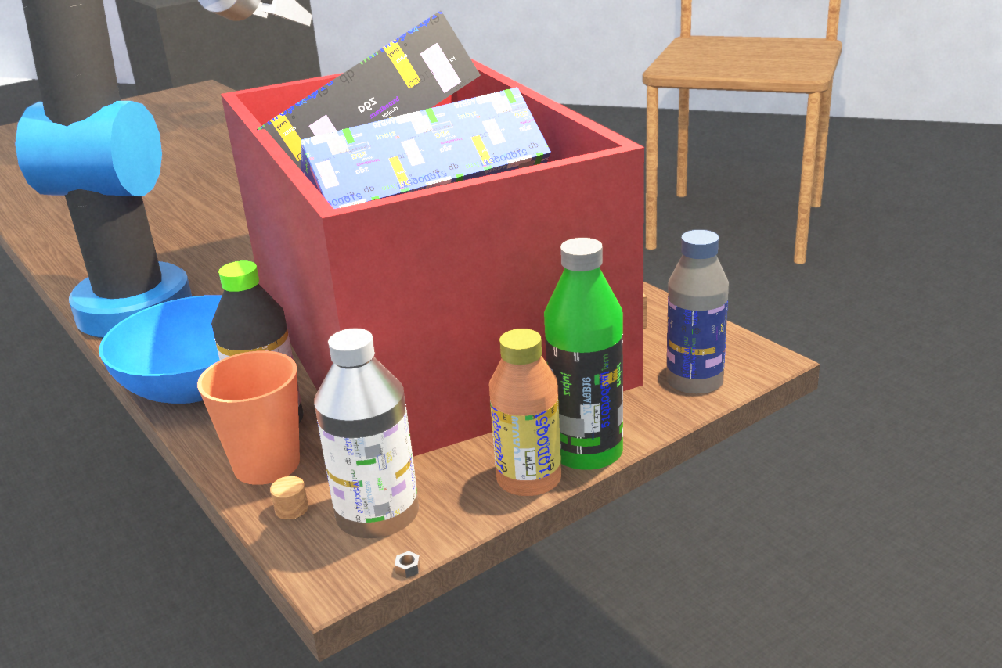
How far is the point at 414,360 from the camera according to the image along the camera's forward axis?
0.780m

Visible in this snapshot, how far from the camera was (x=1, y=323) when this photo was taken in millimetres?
2500

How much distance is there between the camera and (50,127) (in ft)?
3.124

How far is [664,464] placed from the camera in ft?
2.695

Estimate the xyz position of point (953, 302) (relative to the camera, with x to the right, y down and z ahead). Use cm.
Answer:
(103.2, -7.2, 228.6)

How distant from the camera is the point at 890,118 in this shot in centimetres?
343.8

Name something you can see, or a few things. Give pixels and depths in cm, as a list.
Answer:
- bottle (586, 358): 74.0 cm
- cup (257, 421): 76.1 cm

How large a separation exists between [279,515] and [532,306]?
254mm

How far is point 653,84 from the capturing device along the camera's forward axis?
2419mm

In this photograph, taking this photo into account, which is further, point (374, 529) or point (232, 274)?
point (232, 274)

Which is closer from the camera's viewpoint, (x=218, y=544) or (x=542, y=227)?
(x=542, y=227)

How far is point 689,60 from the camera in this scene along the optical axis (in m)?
2.511

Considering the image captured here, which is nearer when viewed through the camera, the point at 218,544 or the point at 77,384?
the point at 218,544

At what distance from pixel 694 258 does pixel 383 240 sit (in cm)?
26.3

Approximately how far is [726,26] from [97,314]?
2937 millimetres

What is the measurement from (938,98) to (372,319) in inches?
123.29

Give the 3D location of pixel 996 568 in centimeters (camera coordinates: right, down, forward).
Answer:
(76.4, 36.1, 154.5)

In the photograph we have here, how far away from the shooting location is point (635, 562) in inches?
63.24
